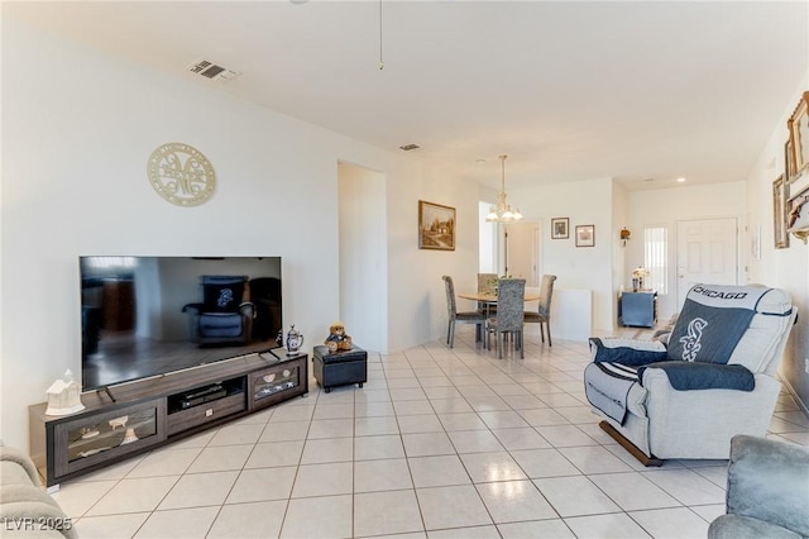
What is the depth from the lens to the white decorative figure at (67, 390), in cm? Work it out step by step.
Edge pixels: (67, 369), (67, 415)
True span across the line of sight ≈ 25.0 cm
Span in pixels = 415 - 369 = 46 px
Focal length ≈ 380 px
Distance from the camera = focal length · true span / span in pixels = 380 · 25.0 / 46 = 206.5 cm
